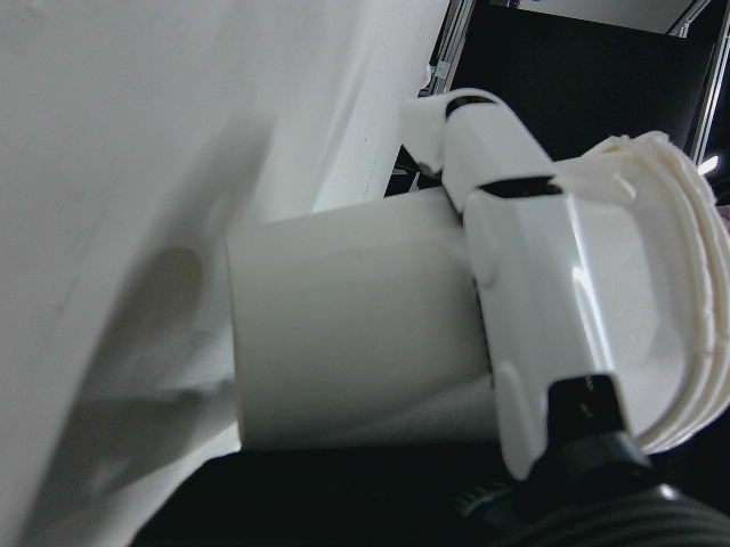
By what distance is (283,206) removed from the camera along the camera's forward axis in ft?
0.645

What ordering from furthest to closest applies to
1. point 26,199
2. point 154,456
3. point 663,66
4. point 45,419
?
point 663,66 → point 154,456 → point 45,419 → point 26,199

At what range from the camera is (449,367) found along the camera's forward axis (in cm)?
10.6

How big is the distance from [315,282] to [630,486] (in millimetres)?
65

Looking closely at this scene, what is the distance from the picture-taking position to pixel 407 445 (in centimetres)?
11.2

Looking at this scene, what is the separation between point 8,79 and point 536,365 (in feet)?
0.273

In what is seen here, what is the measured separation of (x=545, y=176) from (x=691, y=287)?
4.2 cm

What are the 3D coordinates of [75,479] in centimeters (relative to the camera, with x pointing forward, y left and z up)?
(11.1, 6.1, -4.2)

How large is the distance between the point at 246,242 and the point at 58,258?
0.040 metres

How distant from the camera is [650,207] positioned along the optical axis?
0.107 meters

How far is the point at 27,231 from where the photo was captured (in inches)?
2.97

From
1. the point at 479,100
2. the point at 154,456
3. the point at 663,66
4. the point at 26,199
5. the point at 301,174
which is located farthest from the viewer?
the point at 663,66

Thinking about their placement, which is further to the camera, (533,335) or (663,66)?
(663,66)

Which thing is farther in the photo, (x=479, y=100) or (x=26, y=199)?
(x=479, y=100)

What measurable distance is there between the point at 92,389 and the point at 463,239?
0.266 feet

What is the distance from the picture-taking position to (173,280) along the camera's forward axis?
0.415 feet

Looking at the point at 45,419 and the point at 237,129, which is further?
the point at 237,129

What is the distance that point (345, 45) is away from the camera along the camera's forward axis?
0.208 metres

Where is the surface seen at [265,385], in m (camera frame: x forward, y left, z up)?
(0.105, 0.020, -0.022)

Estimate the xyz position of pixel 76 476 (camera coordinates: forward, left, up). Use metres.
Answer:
(0.111, 0.061, -0.042)

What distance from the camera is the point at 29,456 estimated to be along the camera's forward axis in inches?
3.63

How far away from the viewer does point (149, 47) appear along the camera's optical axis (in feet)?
0.292

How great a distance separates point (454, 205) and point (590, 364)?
0.152ft
